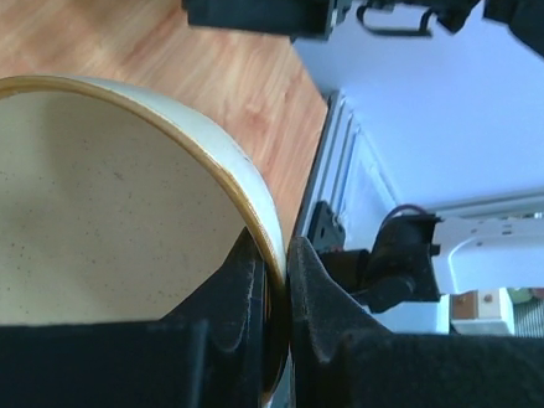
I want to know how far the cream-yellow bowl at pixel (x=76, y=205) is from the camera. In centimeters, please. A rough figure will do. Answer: 16
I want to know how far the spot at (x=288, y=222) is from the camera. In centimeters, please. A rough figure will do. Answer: 54
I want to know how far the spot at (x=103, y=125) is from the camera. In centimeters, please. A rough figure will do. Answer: 14
